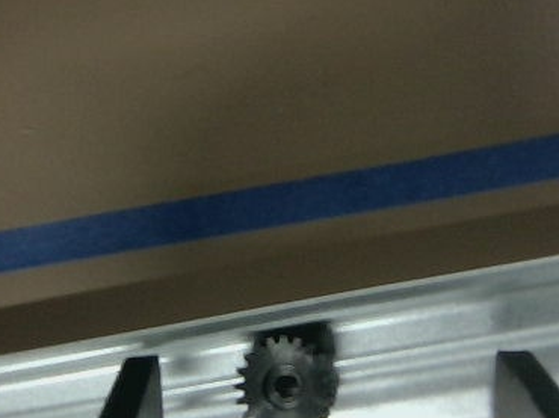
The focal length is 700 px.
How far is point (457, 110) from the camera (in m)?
0.16
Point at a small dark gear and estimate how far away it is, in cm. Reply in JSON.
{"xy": [289, 387], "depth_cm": 15.0}
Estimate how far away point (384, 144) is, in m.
0.16
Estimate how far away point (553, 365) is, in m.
0.15
